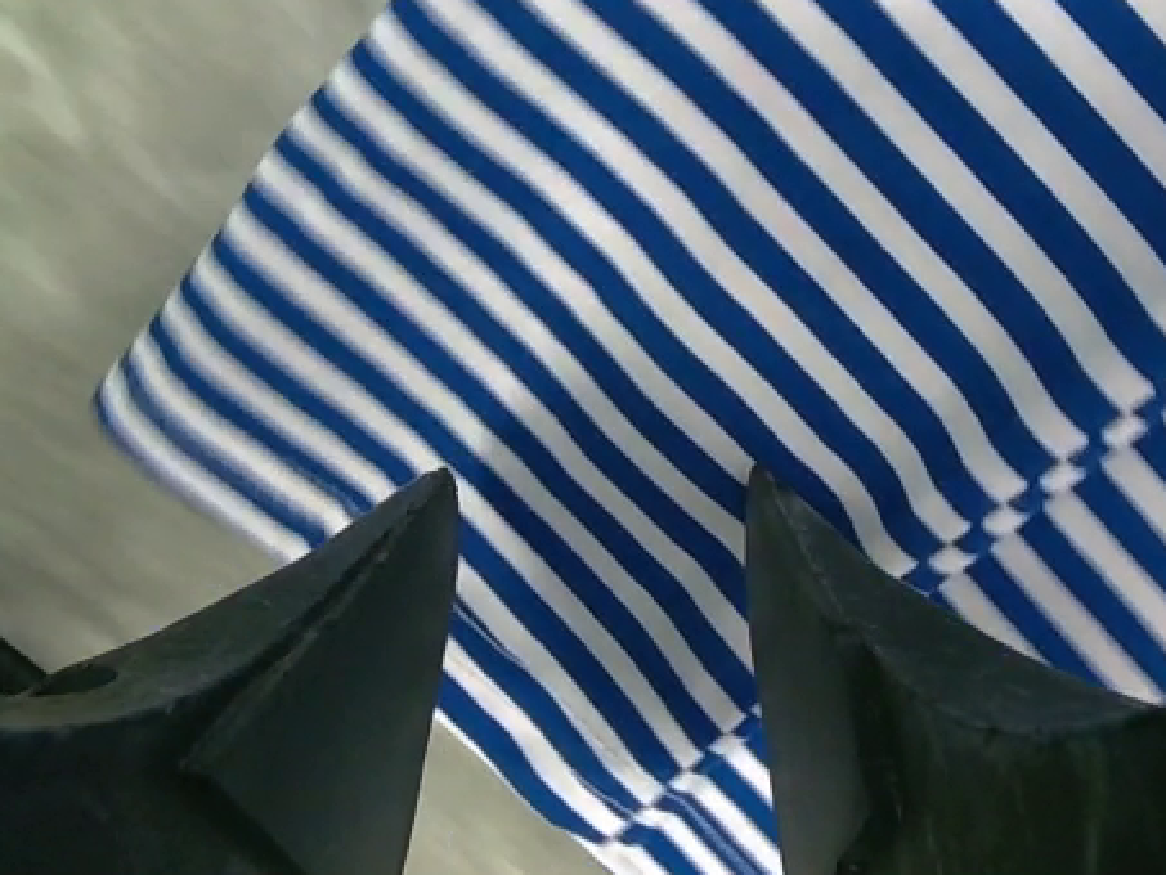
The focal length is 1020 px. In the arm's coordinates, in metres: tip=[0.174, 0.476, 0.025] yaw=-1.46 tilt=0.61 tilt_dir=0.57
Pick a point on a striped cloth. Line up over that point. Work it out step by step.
Striped cloth: at (930, 140)
Spot straight below the gripper: (618, 470)
Offset right in the image ≈ 0.042 m
Offset up in the image ≈ 0.053 m
Image right, in the arm's axes = (cos(yaw), sin(yaw)) = (cos(-1.46), sin(-1.46)) = (0.111, -0.994)
Image up, in the arm's axes = (-sin(yaw), cos(yaw)) = (0.994, 0.111)
Move = offset right × image right + offset up × image up = 0.042 × (0.111, -0.994) + 0.053 × (0.994, 0.111) = (0.057, -0.036) m
Target = tip + move = (0.174, 0.476) + (0.057, -0.036) = (0.231, 0.440) m
Distance to move = √(0.057² + (-0.036)²) = 0.067 m
Lined up already (within 0.02 m)? 0.067 ≥ 0.02, so no
